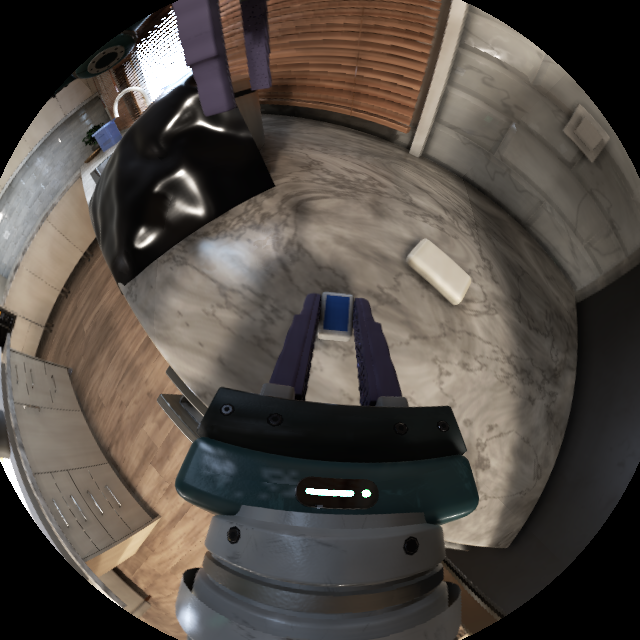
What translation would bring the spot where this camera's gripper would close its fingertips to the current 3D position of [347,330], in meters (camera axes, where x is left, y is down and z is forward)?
(-0.006, 0.019, -0.015)

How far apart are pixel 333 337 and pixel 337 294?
1.34 inches

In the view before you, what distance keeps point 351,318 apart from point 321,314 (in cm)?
2.3

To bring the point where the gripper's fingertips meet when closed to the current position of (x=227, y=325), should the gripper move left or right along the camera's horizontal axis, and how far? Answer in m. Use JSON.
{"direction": "left", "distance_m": 0.110}

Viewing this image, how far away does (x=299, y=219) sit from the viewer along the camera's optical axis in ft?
0.84

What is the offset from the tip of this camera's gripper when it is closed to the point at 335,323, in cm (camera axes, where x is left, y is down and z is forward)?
(0.2, 1.4, -1.3)

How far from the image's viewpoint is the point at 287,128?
0.38m

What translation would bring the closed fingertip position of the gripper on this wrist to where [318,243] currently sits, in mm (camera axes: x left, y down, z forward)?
(15, -80, 75)

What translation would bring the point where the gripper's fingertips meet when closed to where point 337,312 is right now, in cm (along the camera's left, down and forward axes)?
(0.0, 0.6, -1.0)

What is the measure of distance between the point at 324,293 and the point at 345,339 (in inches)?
1.55

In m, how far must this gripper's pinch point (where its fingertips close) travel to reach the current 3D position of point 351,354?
0.06

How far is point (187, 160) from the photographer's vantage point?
19.0cm

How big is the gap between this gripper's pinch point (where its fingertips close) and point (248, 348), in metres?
0.10

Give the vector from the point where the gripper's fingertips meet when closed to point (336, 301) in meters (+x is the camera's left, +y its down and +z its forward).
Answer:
(0.001, -0.002, -0.007)

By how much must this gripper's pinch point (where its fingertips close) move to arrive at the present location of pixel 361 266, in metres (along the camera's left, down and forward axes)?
(-0.034, -0.049, 0.065)

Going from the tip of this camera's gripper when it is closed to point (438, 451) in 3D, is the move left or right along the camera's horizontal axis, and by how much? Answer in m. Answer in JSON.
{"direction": "right", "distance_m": 0.020}

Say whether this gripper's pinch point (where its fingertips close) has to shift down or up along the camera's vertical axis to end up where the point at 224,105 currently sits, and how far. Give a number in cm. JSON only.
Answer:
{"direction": "up", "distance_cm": 10.3}

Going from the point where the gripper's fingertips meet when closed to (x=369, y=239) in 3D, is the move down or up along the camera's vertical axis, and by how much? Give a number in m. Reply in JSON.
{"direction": "up", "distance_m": 0.089}

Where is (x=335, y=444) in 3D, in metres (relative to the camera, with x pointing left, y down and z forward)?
(-0.004, 0.033, 0.049)

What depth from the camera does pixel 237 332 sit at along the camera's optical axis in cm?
20.4
